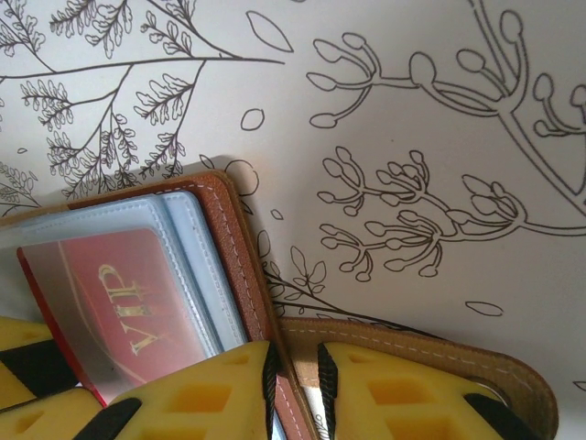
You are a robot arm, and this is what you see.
**Work out whether the spot at pixel (296,299) or the spot at pixel (513,225) is the more distant one.**
the spot at pixel (296,299)

**Give me the range from the camera to the spot at pixel (317,235).**
0.081 metres

**How far back from the lens is the spot at pixel (222,269)?**
0.087 metres

**Tell me the distance from the camera to the spot at pixel (63,69).**
0.091 metres

**How far does the camera sit from the spot at pixel (357,354)?**
0.080 metres

**Measure how far the spot at pixel (513,225) and the spot at pixel (63,69) are from each other.**
0.111 metres

